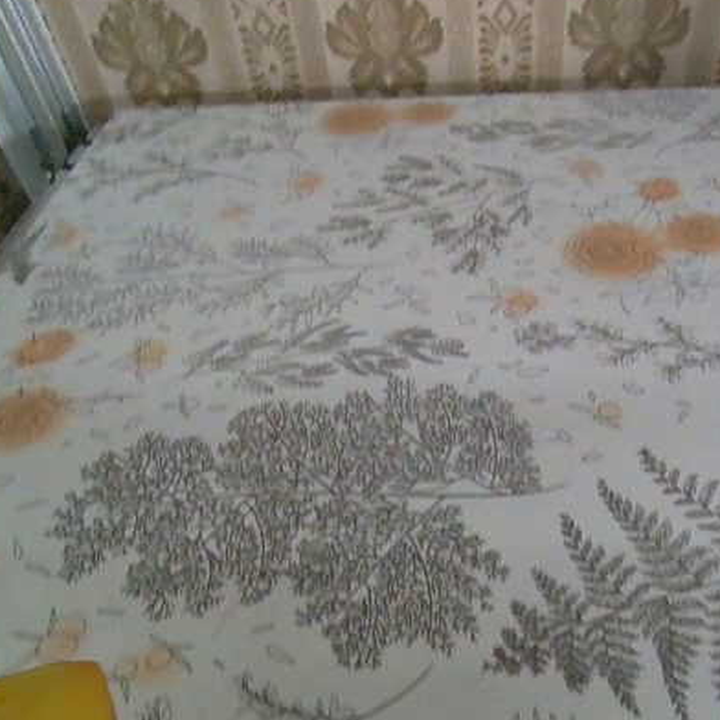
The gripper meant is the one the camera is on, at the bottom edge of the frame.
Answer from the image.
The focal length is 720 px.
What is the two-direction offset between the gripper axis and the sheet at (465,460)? 0.2 cm to the right and 4.1 cm down
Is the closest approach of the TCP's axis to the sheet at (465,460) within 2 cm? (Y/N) N
